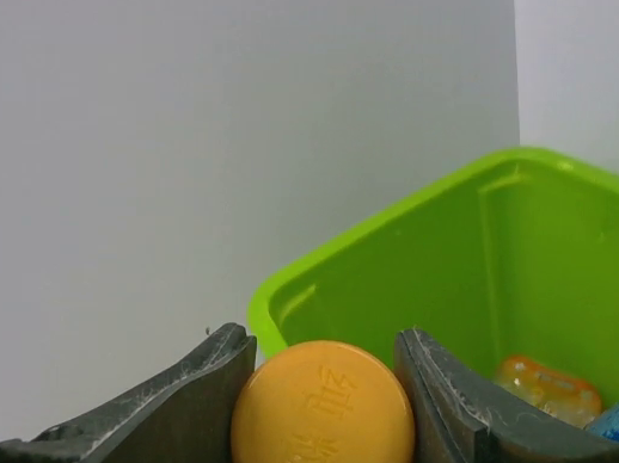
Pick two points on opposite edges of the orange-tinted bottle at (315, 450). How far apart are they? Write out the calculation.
Actual span ≈ 3.5 cm
Endpoints: (232, 450), (412, 450)
Span in pixels = 412 - 232 = 180 px
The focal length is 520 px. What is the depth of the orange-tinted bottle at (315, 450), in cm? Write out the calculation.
Distance from the camera = focal length * actual span / span in pixels = 520 * 3.5 / 180 = 10.1 cm
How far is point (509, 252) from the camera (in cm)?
51.6
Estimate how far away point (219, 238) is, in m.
0.573
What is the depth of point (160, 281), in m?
0.576
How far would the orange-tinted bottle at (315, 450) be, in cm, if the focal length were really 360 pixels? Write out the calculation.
Distance from the camera = focal length * actual span / span in pixels = 360 * 3.5 / 180 = 7.0 cm
